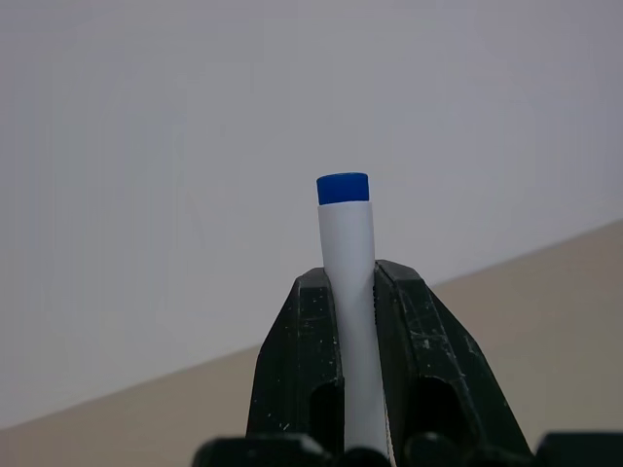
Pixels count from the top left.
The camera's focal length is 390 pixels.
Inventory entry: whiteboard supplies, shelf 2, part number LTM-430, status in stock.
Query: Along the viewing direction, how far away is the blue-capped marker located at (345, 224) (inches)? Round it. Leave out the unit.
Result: 4
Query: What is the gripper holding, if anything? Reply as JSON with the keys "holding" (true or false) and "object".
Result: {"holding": true, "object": "white cylindrical object with a blue end, like a marker"}
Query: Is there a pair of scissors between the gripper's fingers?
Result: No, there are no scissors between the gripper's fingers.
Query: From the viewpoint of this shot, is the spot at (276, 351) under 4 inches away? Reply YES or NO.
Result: YES
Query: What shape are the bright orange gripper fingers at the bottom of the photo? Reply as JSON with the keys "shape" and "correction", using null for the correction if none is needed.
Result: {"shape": "tapered, narrowing toward the tips", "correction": "The gripper fingers are dark, nearly black, not bright orange."}
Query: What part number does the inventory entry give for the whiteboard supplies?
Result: The part number given is LTM-430.
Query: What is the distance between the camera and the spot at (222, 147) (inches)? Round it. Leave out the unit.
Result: 19
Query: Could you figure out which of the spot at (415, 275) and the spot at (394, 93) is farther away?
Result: spot at (394, 93)
